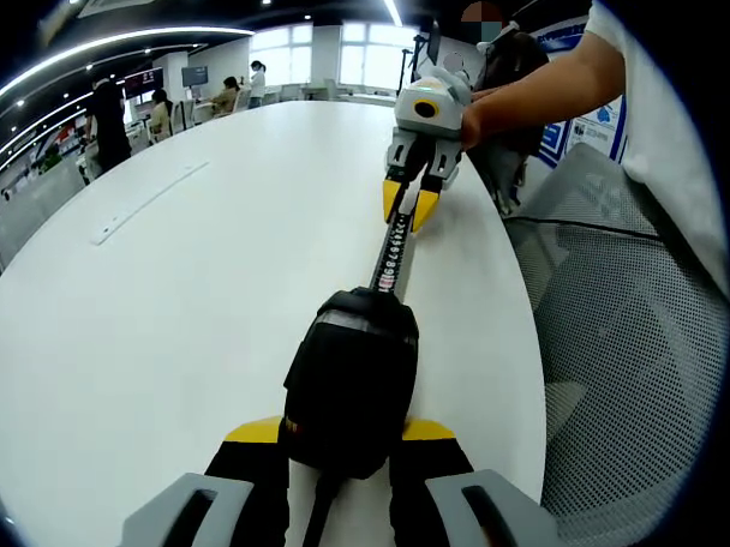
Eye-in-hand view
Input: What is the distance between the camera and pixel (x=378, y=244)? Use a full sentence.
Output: The distance between the lens and pixel (x=378, y=244) is 27.3 centimetres.
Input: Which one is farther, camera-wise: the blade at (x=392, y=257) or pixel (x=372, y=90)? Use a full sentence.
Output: Between the blade at (x=392, y=257) and pixel (x=372, y=90), the one lying at greater depth is pixel (x=372, y=90).
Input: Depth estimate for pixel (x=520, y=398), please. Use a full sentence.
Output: In camera coordinates, pixel (x=520, y=398) has a depth of 15.7 centimetres.
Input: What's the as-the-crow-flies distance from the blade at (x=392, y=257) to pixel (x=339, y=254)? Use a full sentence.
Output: Measured point to point, the blade at (x=392, y=257) and pixel (x=339, y=254) are 5.3 centimetres apart.
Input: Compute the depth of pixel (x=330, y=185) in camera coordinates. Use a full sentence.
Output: From the look of it, pixel (x=330, y=185) is 37.1 centimetres from the camera.
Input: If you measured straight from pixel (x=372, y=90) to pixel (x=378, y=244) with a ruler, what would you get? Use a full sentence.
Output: The segment joining pixel (x=372, y=90) and pixel (x=378, y=244) has a length of 551.0 centimetres.
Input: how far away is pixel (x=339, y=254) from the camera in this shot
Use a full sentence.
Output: The estimated depth of pixel (x=339, y=254) from the camera is 25.3 centimetres.
